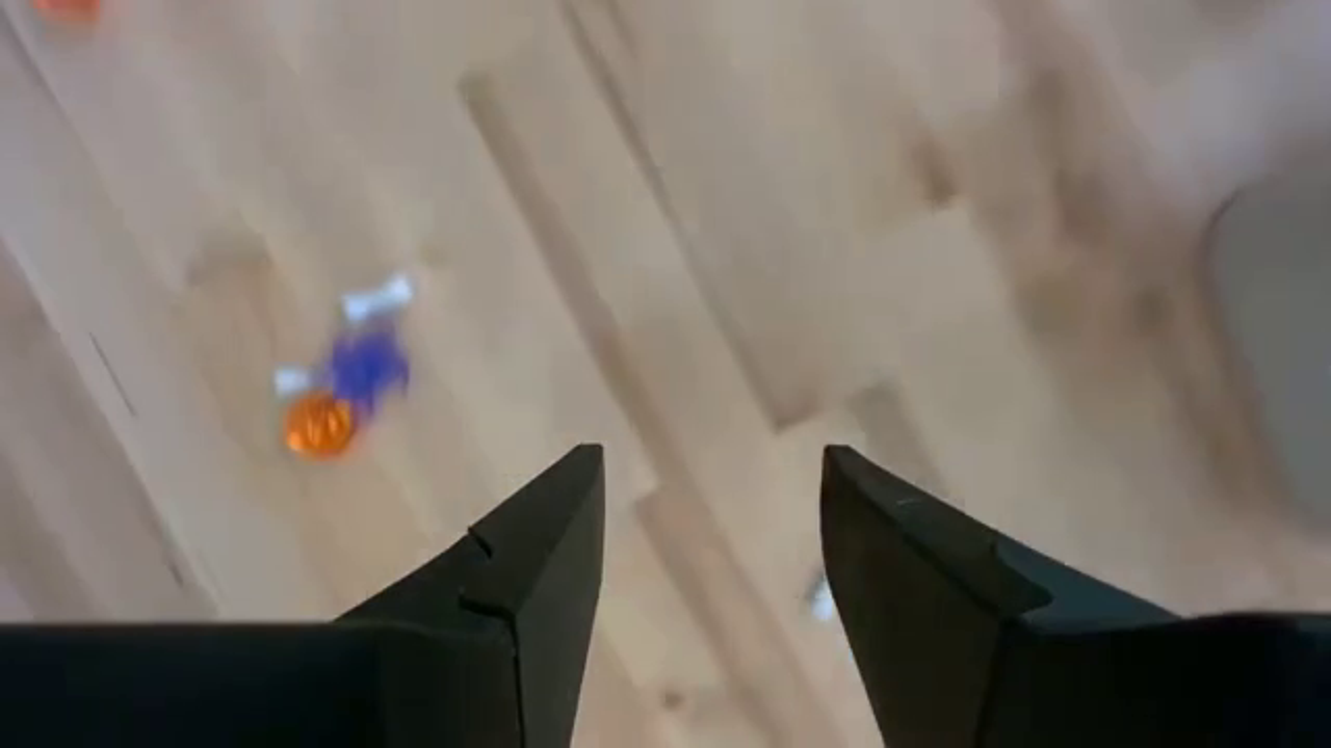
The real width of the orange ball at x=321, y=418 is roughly 2.5 centimeters.
